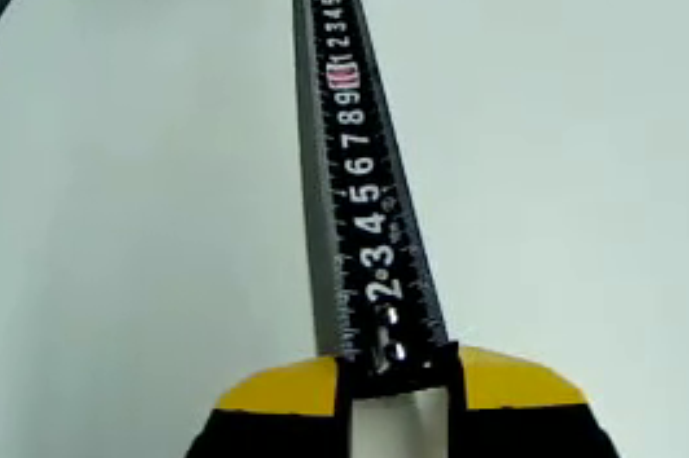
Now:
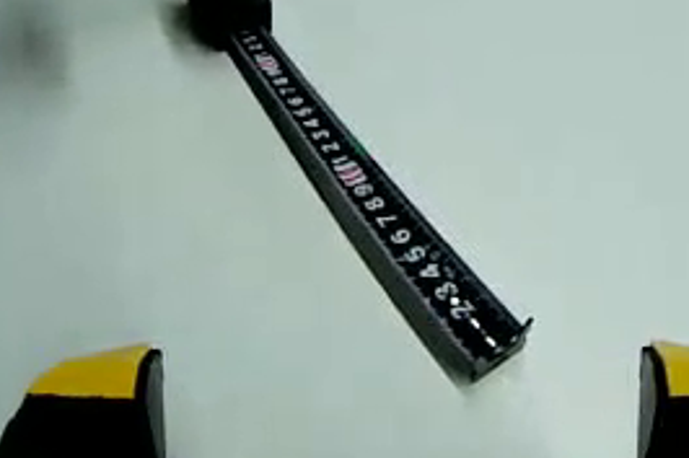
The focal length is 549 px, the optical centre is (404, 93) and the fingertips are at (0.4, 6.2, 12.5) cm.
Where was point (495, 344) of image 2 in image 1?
[402, 359]
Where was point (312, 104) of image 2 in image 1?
out of view
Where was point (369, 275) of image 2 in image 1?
[299, 205]
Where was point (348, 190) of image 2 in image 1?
[327, 95]
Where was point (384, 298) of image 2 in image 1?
[302, 241]
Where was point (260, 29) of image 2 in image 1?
out of view
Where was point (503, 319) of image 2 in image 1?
[431, 326]
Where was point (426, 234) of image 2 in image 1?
[391, 171]
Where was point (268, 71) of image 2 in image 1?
out of view
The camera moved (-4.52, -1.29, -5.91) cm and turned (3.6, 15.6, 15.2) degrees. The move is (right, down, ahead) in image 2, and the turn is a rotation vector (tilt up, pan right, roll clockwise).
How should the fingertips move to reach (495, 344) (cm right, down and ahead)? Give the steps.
In image 1: (402, 359)
Lens distortion: significant, but it mostly cancels in the depth
With the camera's turn undone = (402, 359) rotated by (-3.6, -15.6, -15.2) degrees = (328, 420)
Parallax in x = 328 - 495 = -167 px
Pixels from centre = 328 - 404 = -76 px
Depth = (focal length · move right - pixels from centre · move ahead) / parallax = (549 · (-4.52) - (-76) · (-5.91)) / (-167) = (-2481.48 - 449.16) / (-167) = -2930.64 / (-167) = 17.5 cm
Right of the camera ≈ 3.2 cm
Down from the camera ≈ 8.8 cm
From the fingertips = (right, down, depth) - fingertips = (3.2, 8.8, 17.5) - (0.4, 6.2, 12.5) = (2.8, 2.6, 5.0) cm
Between the fingers? no
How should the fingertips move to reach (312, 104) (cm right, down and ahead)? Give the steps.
In image 1: out of view, so can't triangulate
Depth ≈ 27.3 cm
Right of the camera = (x - centre x) · depth / focal length = (312 - 404) · 27.3 / 549 = -4.6 cm
Down from the camera = (y - centre y) · depth / focal length = (104 - 93) · 27.3 / 549 = 0.5 cm
From the fingertips = (right, down, depth) - fingertips = (-4.6, 0.5, 27.3) - (0.4, 6.2, 12.5) = (-5.0, -5.7, 14.8) cm
Between the fingers? no
